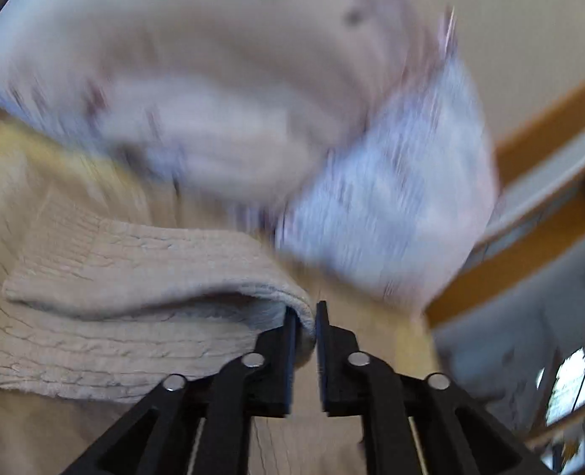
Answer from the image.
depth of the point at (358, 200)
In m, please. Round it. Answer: 0.30 metres
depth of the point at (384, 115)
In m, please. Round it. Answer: 0.28 metres
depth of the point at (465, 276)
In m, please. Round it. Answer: 1.51 metres
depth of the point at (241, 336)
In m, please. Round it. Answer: 0.11 metres
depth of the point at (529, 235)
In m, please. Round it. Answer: 1.21 metres
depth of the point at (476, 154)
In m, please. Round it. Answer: 0.34 metres
